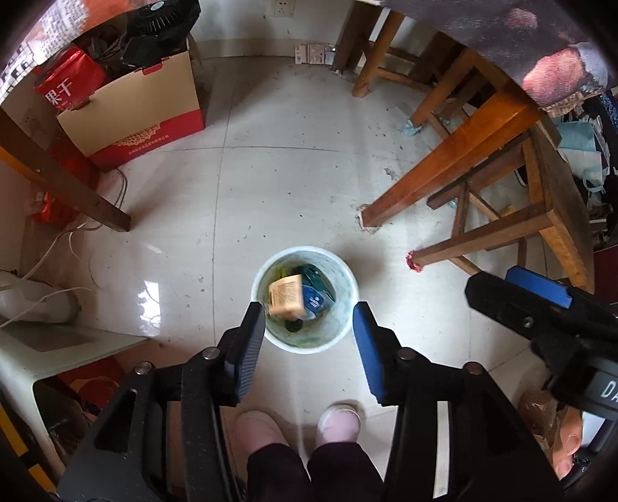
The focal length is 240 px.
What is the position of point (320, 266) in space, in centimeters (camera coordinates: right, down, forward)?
(2.3, 3.4, 45.9)

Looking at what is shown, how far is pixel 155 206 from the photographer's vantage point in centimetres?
53.3

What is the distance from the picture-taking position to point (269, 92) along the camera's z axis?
2.191 ft

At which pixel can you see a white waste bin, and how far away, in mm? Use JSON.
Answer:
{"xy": [305, 250], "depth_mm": 403}

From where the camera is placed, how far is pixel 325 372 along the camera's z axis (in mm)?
526

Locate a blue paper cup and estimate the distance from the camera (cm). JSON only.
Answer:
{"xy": [314, 302], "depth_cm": 47.2}

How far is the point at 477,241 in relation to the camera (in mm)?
382

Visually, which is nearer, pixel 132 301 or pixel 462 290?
pixel 132 301

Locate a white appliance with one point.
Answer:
[36,309]

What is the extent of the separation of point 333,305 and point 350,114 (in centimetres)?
62.3

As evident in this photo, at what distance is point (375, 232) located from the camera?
2.060ft

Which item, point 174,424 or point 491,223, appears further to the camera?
point 174,424

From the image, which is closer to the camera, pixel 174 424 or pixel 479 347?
pixel 174 424

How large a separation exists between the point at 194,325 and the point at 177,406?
0.780 ft

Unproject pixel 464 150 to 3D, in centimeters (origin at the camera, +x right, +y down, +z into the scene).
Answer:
(20.9, -13.2, 24.9)

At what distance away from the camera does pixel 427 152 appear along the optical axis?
737 millimetres

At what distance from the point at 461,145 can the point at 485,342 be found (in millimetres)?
751

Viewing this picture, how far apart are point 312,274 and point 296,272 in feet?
0.10

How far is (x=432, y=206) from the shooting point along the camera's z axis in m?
0.67

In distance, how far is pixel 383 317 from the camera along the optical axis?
1.917ft

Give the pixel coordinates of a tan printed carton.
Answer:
(285, 295)
